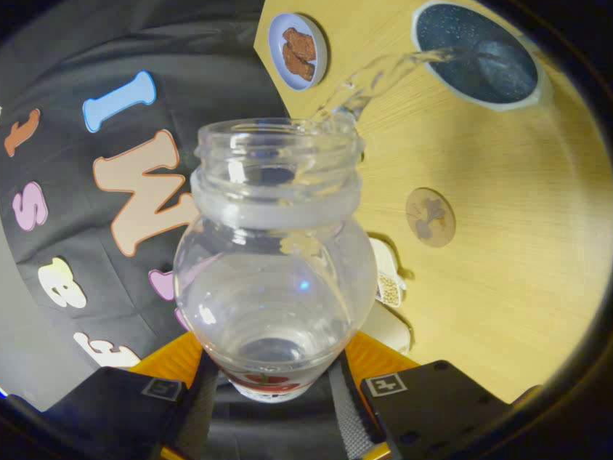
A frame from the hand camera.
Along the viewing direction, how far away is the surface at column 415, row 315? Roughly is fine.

approx. 365 millimetres

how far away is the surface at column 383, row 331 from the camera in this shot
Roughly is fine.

approx. 385 millimetres

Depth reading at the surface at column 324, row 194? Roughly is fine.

approx. 63 millimetres

